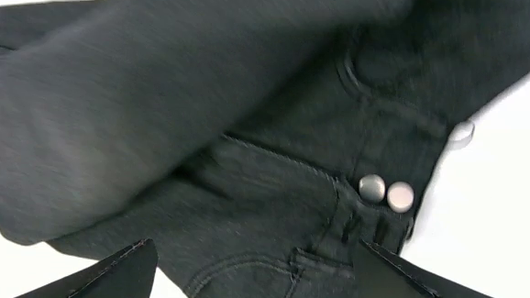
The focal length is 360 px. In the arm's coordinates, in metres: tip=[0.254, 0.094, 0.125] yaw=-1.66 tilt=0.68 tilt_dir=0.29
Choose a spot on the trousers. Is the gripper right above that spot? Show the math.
Trousers: at (195, 161)
Spot straight below the gripper: (301, 192)
Offset right in the image ≈ -0.077 m
Offset up in the image ≈ 0.020 m
Image right, in the arm's axes = (cos(yaw), sin(yaw)) = (cos(-1.66), sin(-1.66)) = (-0.089, -0.996)
Image up, in the arm's axes = (-sin(yaw), cos(yaw)) = (0.996, -0.089)
Move = offset right × image right + offset up × image up = -0.077 × (-0.089, -0.996) + 0.020 × (0.996, -0.089) = (0.027, 0.075) m
Target = tip + move = (0.254, 0.094) + (0.027, 0.075) = (0.281, 0.169) m
Length of the move = √(0.027² + 0.075²) = 0.080 m
Lined up (within 0.02 m)? 0.080 ≥ 0.02, so no
